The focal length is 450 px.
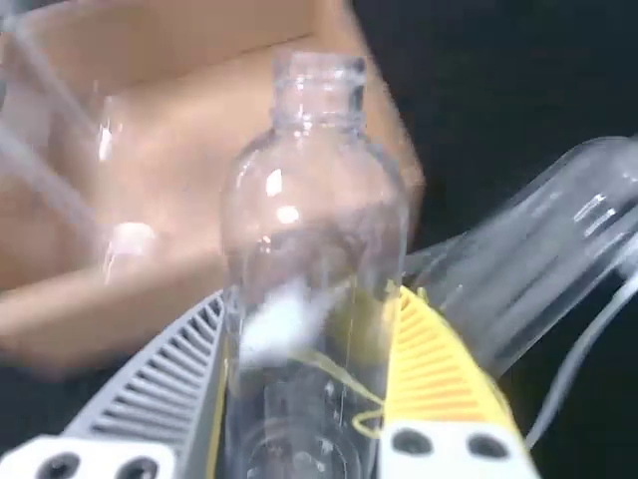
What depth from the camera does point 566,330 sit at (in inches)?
7.11

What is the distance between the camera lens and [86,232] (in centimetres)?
24.5

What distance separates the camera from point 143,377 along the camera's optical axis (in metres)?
0.09

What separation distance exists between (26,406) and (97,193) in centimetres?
11.7

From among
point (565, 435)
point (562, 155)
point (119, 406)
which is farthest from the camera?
point (562, 155)

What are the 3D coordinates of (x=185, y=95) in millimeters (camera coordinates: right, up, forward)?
(-80, 92, 299)

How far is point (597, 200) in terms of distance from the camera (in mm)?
210

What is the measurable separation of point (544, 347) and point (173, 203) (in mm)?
191

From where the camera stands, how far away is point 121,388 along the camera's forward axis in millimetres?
87

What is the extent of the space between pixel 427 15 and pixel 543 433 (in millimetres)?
255

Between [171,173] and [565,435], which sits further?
[171,173]

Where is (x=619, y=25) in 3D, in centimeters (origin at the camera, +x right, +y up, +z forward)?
(18.8, 12.6, 27.1)

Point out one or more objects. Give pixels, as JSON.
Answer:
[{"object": "held bottle", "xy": [314, 200]}]

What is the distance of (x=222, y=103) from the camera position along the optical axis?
28.8 cm

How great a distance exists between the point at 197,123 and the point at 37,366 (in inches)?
6.24

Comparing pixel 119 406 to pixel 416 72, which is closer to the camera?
pixel 119 406

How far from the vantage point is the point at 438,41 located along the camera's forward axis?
0.932 feet

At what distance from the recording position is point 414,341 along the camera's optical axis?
0.10m
